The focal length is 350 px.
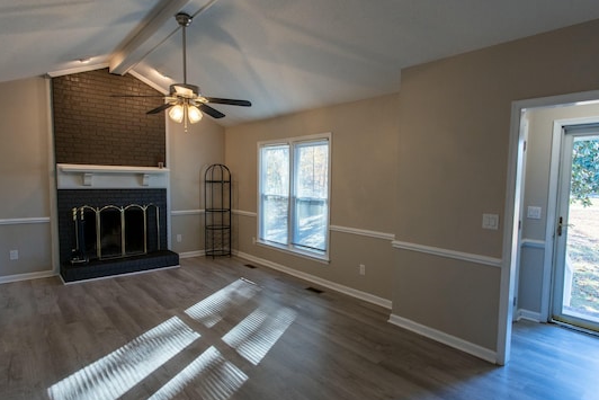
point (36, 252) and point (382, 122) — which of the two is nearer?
point (382, 122)

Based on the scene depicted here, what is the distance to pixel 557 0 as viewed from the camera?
84.2 inches

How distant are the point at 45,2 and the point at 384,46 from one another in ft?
8.55

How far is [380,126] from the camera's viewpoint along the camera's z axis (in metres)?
3.99

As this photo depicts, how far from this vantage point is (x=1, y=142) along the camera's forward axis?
4.83 meters

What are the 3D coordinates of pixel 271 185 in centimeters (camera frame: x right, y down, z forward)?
(-45, -24, 588)

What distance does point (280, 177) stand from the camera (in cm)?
568

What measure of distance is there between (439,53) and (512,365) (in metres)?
2.67

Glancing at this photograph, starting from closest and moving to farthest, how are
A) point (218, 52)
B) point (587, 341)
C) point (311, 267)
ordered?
point (587, 341)
point (218, 52)
point (311, 267)

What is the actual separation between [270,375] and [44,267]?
14.1ft

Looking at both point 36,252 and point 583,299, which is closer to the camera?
point 583,299

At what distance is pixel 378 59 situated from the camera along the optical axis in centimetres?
331

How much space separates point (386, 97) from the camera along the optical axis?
154 inches

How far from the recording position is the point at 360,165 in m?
4.25

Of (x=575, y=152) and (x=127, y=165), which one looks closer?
(x=575, y=152)

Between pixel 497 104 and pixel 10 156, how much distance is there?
19.1ft

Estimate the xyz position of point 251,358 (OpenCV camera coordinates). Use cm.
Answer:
(-39, 130, 289)

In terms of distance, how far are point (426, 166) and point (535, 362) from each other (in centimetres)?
188

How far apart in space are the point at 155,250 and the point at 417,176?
457 centimetres

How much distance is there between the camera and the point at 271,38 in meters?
3.46

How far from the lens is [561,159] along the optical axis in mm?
3443

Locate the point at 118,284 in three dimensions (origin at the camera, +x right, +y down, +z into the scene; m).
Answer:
(-2.44, 1.15, 4.90)

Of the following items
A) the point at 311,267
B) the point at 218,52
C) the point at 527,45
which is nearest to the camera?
the point at 527,45
